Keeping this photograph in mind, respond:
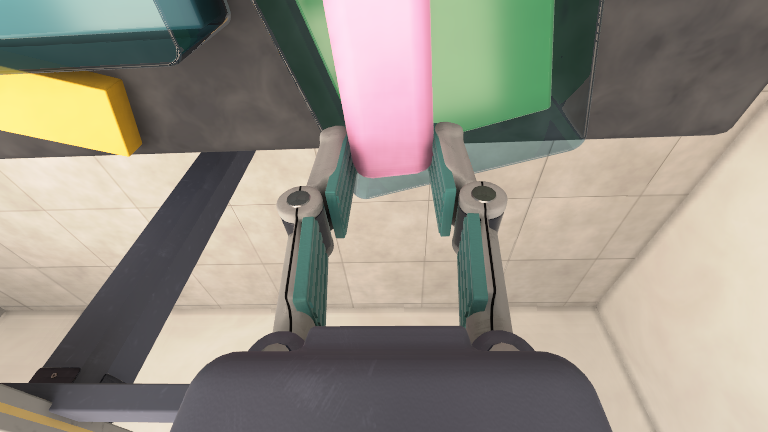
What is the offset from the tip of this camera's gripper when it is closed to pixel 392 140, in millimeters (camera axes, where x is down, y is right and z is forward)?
(-9, 0, -11)

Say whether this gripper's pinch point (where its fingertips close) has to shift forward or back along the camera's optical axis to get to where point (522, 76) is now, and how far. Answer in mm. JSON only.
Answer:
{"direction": "forward", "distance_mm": 139}

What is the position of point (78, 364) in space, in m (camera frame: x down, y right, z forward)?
(0.185, -0.380, 0.397)

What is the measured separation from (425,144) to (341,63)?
0.042 m

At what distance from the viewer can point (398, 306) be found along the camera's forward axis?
2086mm

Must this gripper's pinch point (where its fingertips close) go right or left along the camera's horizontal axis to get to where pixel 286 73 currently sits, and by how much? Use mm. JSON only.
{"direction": "left", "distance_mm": 101}

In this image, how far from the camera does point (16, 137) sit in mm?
379

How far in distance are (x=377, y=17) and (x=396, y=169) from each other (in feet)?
0.176

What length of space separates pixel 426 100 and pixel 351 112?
0.092ft

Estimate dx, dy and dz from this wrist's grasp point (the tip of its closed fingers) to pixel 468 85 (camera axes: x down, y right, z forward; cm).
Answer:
(-9.4, 7.1, 14.5)

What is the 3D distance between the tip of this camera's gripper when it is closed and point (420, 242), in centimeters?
150.3

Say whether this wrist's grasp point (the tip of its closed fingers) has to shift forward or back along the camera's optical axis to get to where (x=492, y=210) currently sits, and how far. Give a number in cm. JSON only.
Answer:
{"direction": "back", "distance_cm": 3.9}

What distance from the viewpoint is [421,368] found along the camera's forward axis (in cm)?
5.3

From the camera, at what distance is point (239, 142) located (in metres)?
0.377

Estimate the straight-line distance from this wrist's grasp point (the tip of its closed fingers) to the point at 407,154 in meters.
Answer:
0.011

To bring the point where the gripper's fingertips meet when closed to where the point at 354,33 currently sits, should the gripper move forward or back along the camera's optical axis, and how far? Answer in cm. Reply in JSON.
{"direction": "back", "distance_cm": 3.2}

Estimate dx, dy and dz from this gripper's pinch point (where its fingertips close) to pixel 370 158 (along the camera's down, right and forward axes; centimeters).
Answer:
(-0.3, -0.9, -0.7)

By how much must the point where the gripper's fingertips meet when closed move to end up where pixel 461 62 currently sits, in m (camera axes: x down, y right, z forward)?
(-0.108, 0.062, 0.132)

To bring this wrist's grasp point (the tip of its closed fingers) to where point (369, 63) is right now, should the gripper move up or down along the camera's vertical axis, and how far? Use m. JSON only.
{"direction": "up", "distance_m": 0.031}

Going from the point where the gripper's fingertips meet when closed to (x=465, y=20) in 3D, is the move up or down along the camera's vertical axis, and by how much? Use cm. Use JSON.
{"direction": "up", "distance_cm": 12.9}
